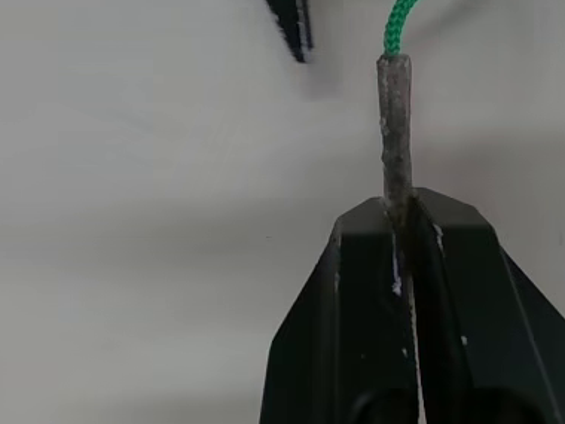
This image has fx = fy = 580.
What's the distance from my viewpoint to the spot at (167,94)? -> Somewhere near 0.113 m.
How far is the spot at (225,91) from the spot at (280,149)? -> About 0.015 m apart.
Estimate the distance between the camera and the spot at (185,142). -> Roughly 0.113 m.
